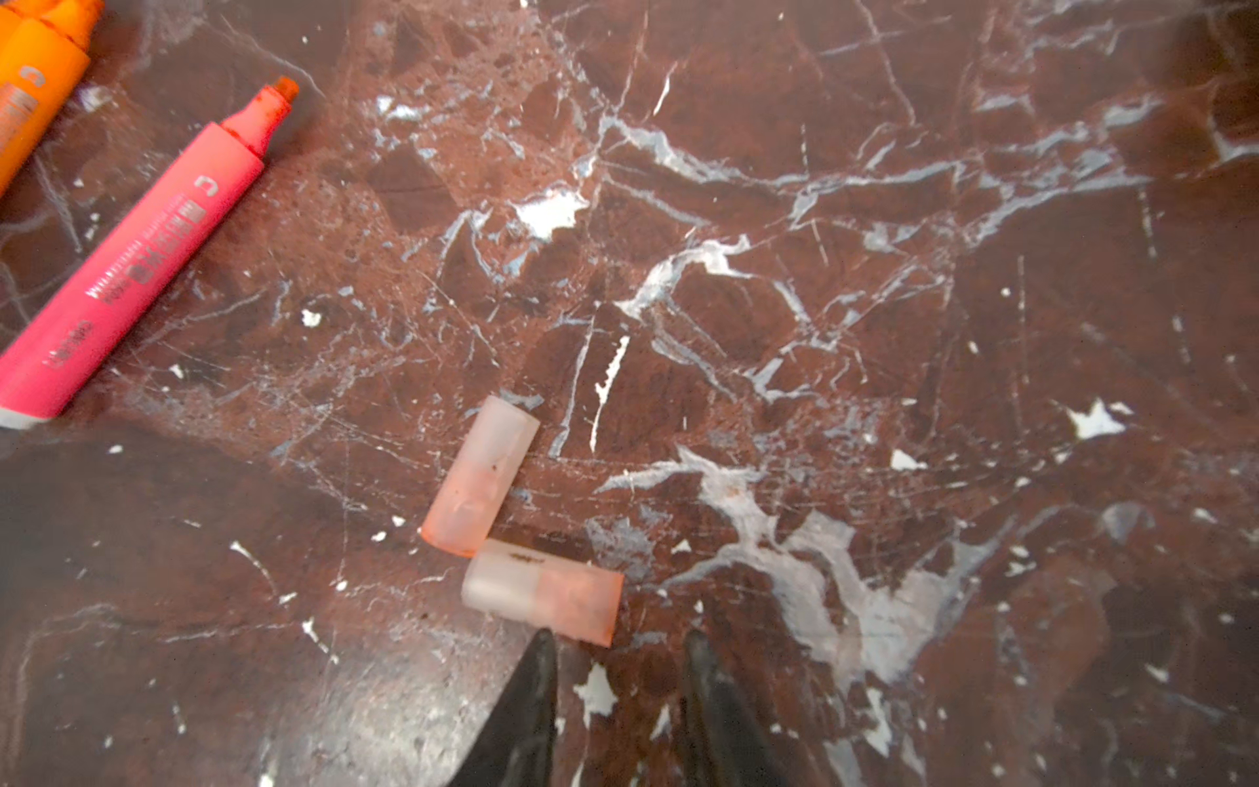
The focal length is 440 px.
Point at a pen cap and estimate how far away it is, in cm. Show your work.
Pixel: (539, 588)
Edges: (467, 569), (617, 611)
Span in the image = √((617 - 467)² + (611 - 569)²) = 156 px
Actual span ≈ 3.8 cm
Depth = focal length × actual span / span in the image = 440 × 3.8 / 156 = 10.7 cm
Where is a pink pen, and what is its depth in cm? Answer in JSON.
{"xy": [98, 304], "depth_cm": 12.5}
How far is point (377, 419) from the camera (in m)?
0.125
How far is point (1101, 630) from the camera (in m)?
0.104
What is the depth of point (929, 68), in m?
0.139
